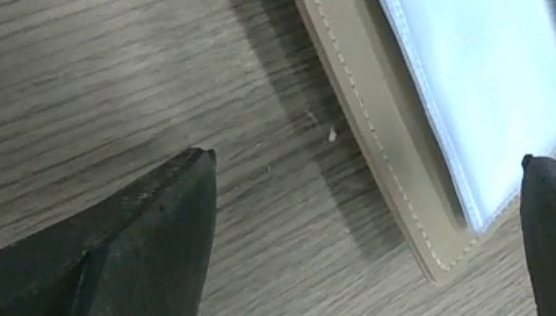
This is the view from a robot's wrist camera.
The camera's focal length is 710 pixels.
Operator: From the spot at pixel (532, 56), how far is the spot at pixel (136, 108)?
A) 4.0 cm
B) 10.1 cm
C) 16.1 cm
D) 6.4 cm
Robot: B)
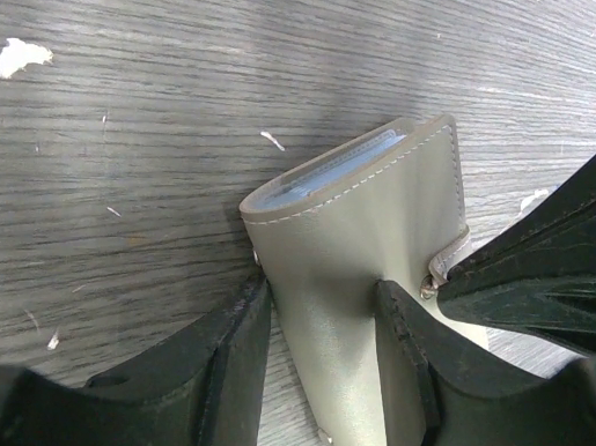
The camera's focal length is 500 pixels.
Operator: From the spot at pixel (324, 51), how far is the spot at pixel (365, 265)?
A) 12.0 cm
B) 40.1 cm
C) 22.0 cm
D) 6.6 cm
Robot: D)
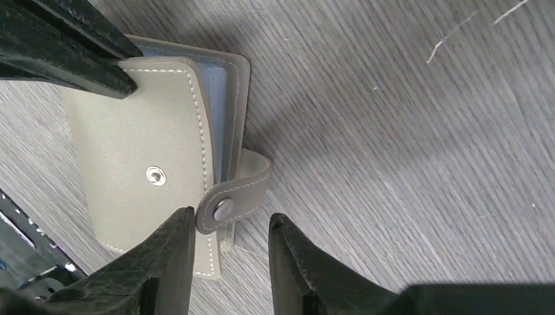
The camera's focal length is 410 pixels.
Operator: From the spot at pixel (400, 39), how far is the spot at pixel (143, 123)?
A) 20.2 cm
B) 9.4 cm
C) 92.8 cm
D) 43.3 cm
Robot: B)
